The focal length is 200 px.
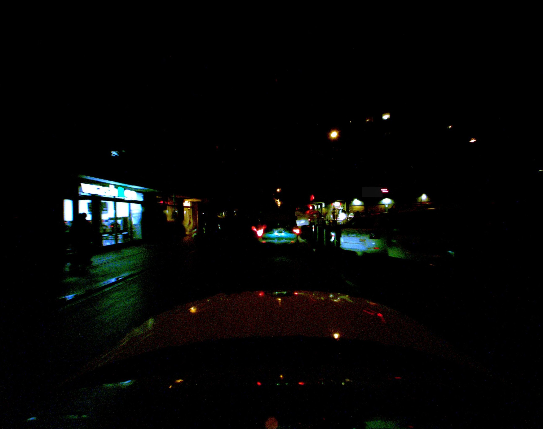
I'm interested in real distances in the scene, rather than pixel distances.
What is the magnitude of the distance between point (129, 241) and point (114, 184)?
3163 mm

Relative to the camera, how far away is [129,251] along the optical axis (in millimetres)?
8916

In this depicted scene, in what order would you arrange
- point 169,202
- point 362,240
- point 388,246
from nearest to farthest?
point 388,246, point 362,240, point 169,202

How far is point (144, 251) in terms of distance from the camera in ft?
30.2

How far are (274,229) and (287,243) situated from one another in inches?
31.6

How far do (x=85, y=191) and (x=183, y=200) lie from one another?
878cm

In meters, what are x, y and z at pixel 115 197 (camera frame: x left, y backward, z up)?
(7.60, -9.65, 0.76)

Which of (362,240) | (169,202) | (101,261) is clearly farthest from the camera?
(169,202)

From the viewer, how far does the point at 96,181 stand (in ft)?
27.5

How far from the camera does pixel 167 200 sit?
14.5 metres

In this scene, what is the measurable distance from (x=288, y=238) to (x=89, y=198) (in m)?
8.76

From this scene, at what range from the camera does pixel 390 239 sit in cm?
431

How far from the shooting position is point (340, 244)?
7.33 metres

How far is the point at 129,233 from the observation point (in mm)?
10859

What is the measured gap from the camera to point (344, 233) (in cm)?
737

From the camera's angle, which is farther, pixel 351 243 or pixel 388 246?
pixel 351 243

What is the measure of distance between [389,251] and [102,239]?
847cm

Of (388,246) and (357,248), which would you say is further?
(357,248)

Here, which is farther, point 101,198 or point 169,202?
point 169,202

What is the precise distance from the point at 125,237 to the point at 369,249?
452 inches

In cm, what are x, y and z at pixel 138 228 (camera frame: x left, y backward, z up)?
(796, -1187, -85)

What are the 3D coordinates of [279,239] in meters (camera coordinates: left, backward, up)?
(-0.17, -8.72, -1.09)

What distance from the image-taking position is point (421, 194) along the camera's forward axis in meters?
24.7
